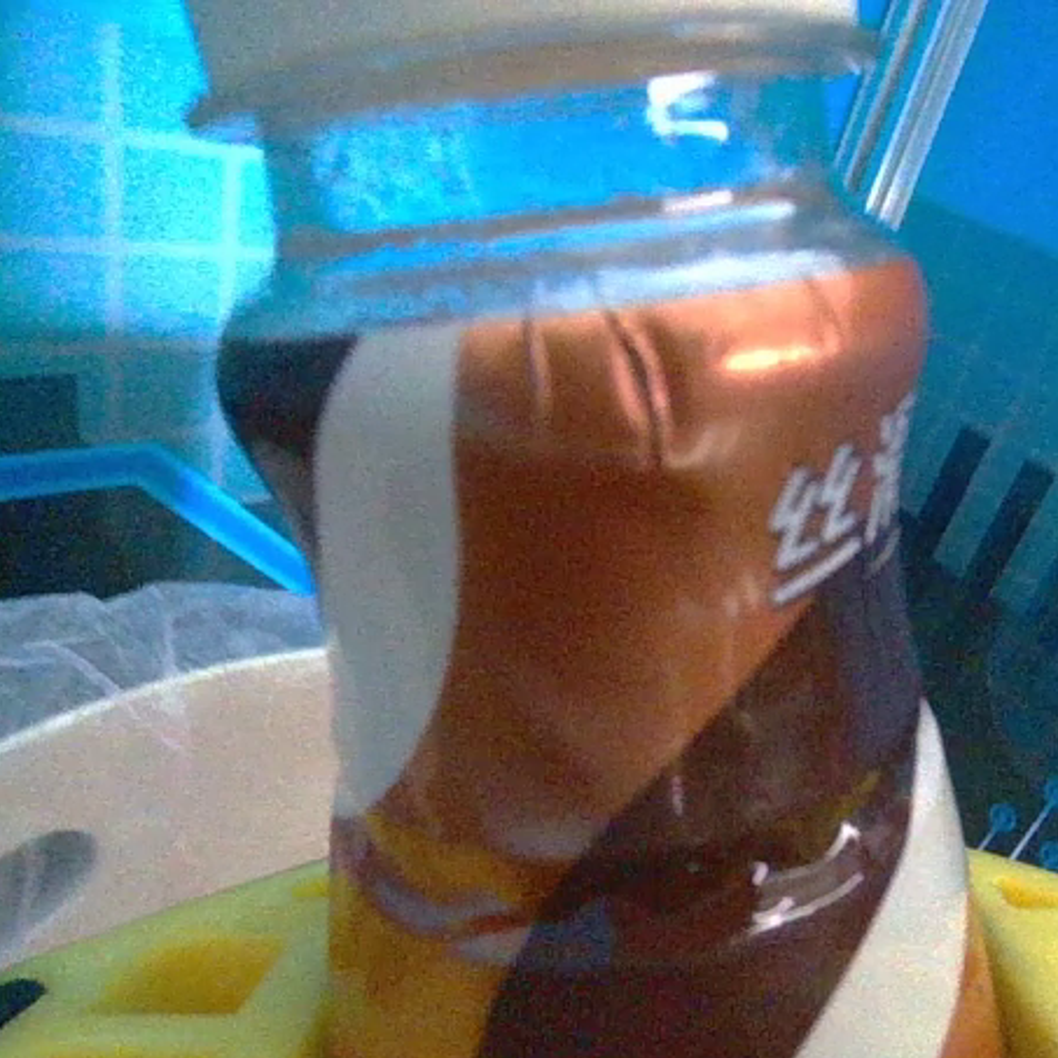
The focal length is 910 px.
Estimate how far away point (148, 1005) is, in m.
0.066
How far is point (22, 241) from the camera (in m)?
0.276
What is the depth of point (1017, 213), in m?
0.500
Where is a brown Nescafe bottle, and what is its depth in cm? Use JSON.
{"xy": [568, 367], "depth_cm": 4.9}
